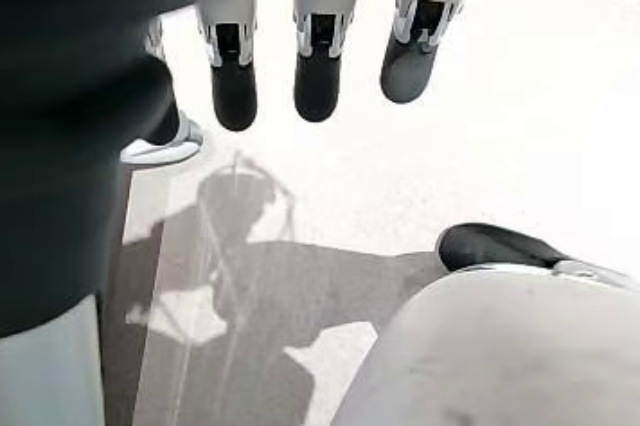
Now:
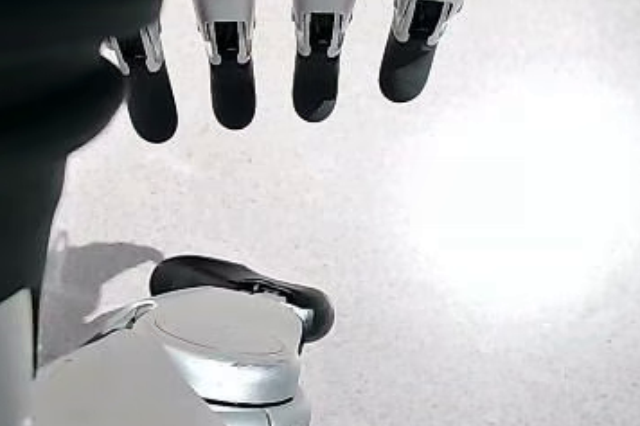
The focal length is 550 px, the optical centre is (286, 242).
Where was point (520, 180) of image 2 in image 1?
out of view
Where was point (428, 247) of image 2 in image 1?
out of view
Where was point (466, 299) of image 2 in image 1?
out of view
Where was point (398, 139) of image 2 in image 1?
out of view
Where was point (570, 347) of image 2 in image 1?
out of view
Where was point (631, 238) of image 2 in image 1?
out of view
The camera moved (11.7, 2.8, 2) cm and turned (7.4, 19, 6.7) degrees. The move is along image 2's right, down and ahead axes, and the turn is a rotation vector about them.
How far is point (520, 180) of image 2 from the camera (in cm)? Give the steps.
Match in image 1: out of view, so can't triangulate
Depth ≈ 59.1 cm
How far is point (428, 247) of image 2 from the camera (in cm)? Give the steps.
Match in image 1: out of view, so can't triangulate
Depth ≈ 60.4 cm
